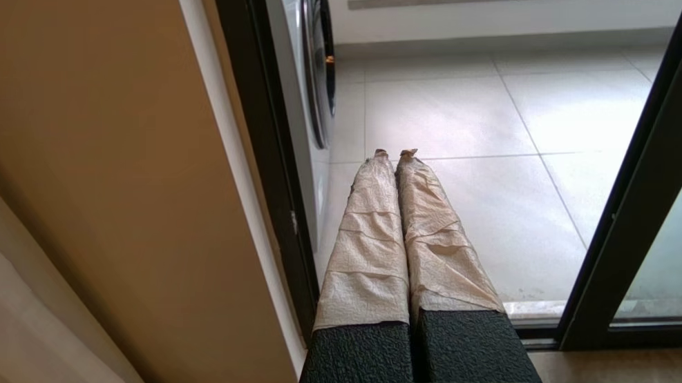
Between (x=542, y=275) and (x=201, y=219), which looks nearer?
(x=201, y=219)

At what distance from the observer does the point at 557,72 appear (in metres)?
2.013

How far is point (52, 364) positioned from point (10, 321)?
0.096m

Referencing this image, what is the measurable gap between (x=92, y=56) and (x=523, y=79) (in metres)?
1.904

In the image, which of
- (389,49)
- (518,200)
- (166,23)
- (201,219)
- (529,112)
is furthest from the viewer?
(389,49)

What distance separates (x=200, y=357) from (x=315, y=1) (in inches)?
32.03

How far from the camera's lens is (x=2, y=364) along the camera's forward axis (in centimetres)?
57.3

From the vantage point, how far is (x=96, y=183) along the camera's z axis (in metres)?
0.556

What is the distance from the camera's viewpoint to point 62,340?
24.83 inches

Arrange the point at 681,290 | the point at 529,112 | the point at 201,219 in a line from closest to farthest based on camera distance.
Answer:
1. the point at 201,219
2. the point at 681,290
3. the point at 529,112

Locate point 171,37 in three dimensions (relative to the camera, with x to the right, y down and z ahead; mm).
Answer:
(-159, -145, 429)

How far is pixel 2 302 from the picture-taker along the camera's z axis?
549 mm

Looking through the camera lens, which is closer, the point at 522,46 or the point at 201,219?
the point at 201,219

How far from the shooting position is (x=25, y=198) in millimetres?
582

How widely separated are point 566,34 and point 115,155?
2260mm

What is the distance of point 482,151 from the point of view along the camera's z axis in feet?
5.276

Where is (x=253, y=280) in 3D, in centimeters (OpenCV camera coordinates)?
(-12.9, 13.2, 67.2)

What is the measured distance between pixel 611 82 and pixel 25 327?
215.1 centimetres

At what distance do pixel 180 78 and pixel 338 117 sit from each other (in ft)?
4.717

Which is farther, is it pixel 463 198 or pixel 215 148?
pixel 463 198

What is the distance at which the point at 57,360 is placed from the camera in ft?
2.053

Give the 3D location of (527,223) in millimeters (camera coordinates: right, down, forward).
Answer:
(553, 94, 1317)

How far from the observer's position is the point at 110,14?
1.363 feet
